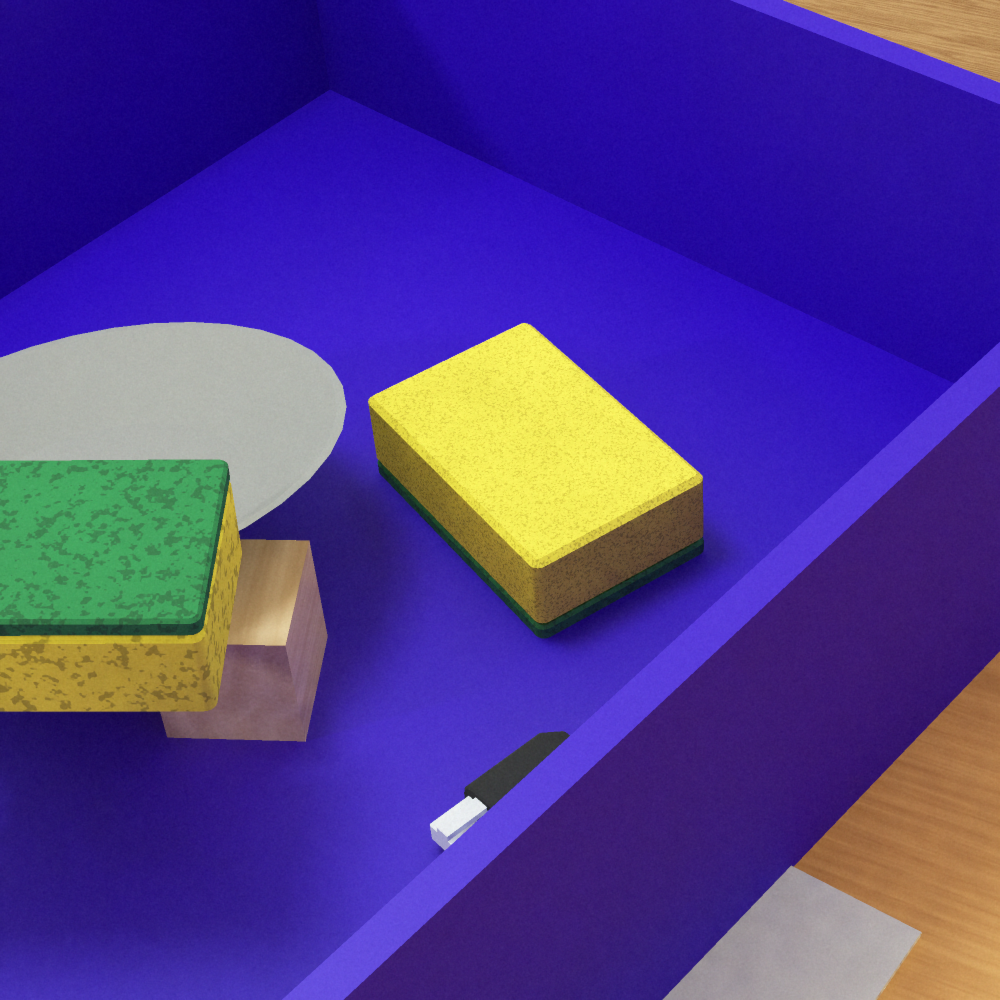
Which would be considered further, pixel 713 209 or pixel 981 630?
pixel 713 209

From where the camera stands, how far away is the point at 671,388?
0.762m

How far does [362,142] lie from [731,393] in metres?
0.217

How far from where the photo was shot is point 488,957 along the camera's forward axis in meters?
0.495

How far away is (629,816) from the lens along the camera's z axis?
519mm

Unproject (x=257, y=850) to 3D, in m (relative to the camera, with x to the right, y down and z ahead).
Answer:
(-0.070, 0.101, 0.629)

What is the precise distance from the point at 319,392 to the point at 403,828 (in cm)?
14.4

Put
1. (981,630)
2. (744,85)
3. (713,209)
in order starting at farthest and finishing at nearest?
(713,209)
(744,85)
(981,630)

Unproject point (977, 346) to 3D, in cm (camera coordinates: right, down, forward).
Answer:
(16.1, -5.2, 73.4)

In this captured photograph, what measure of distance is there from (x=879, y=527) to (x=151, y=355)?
0.284 m

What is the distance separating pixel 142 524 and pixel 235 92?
35.1 centimetres

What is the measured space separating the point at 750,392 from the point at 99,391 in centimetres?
22.3

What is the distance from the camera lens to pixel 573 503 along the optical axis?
67.4cm

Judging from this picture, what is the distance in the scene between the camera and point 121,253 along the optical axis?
33.19 inches

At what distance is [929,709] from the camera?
64.2 centimetres

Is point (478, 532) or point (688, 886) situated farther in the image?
point (478, 532)

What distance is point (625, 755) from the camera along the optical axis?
0.503 metres

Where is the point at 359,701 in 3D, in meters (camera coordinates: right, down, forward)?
(-0.043, 0.062, 0.667)

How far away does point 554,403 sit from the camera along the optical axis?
708 mm

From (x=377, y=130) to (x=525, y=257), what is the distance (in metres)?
0.109

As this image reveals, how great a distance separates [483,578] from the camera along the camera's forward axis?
0.698m

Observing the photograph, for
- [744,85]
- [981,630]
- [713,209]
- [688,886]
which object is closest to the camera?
[688,886]
